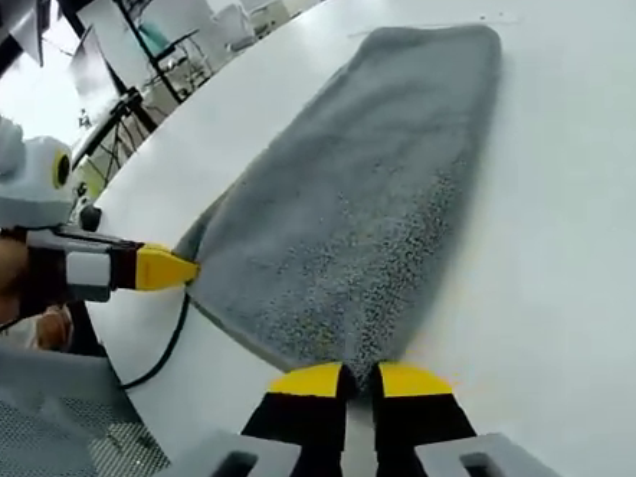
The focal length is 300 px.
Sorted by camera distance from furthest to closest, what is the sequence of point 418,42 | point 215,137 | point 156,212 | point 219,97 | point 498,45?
point 219,97 > point 215,137 > point 156,212 > point 418,42 > point 498,45

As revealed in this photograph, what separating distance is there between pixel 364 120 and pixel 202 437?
0.815 ft

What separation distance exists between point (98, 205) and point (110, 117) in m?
0.235

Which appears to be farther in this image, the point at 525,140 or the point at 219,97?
the point at 219,97

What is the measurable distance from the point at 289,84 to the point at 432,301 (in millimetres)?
375

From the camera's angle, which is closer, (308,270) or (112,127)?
(308,270)

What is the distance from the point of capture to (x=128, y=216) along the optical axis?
0.393 m

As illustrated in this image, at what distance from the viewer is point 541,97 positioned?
0.181 metres

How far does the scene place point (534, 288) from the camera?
11.7 centimetres

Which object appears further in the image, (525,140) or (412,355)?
(525,140)

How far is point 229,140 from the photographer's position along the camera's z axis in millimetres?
366

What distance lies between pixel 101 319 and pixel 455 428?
36.0cm

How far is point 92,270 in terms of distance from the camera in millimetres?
156

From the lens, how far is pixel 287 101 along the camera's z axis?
36.1 cm

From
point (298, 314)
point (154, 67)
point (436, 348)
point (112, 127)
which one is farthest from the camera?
point (154, 67)

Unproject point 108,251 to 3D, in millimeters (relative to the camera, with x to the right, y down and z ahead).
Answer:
(-139, 9, 167)

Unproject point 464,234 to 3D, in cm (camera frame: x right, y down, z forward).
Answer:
(7.9, -0.2, 15.2)

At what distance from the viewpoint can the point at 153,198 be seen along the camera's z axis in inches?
15.05

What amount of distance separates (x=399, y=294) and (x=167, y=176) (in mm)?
384

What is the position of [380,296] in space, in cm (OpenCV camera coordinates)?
(2.9, 2.7, 13.8)

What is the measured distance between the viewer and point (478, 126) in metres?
0.179

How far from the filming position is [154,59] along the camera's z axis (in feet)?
4.840

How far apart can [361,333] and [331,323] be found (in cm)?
1.6
